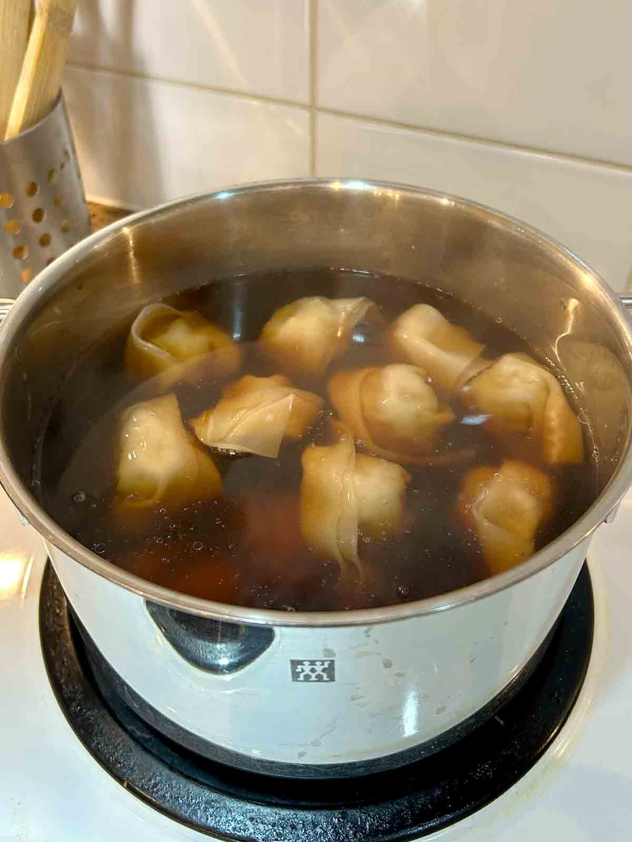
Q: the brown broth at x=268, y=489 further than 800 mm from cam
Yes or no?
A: no
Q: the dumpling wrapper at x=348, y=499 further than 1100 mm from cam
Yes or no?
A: no
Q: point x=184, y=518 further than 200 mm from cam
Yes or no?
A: yes
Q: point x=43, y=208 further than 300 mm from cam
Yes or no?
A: yes
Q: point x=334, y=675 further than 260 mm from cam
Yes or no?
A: yes
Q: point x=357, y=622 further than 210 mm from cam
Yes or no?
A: yes
